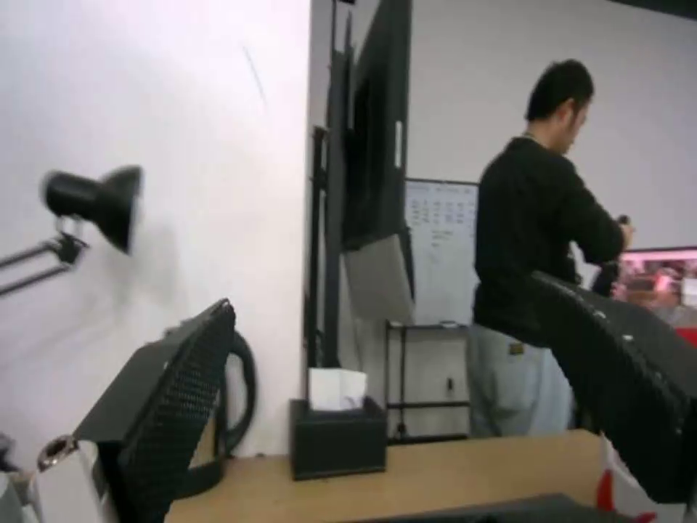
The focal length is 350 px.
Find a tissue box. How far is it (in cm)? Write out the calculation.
Location: (332, 444)
Opposite edges: (290, 440), (386, 437)
Size in the image = sqrt((386 - 290)^2 + (440 - 437)^2) = 96 px
True size: about 20.9 cm
Distance from the camera = focal length * true size / size in the image = 350 * 20.9 / 96 = 76.2 cm
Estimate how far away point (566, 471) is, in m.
0.756
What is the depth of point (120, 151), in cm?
75.1
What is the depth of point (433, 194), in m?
3.010
